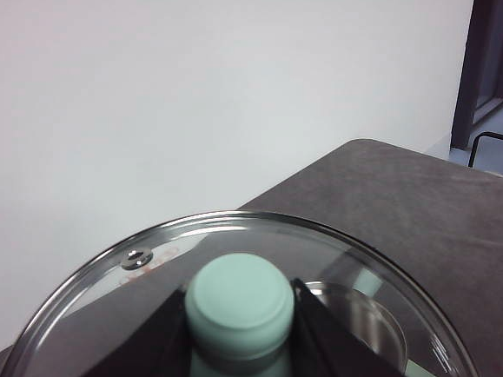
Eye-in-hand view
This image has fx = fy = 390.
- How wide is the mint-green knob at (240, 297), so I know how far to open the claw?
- About 28 mm.
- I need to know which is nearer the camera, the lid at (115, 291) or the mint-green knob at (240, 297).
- The mint-green knob sits closer.
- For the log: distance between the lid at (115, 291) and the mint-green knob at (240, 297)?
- That's roughly 77 mm.
